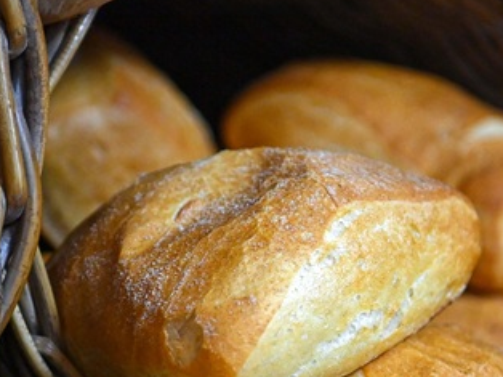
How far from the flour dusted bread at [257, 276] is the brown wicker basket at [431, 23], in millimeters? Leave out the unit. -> 336
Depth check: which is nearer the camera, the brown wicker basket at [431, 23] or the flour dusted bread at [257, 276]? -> flour dusted bread
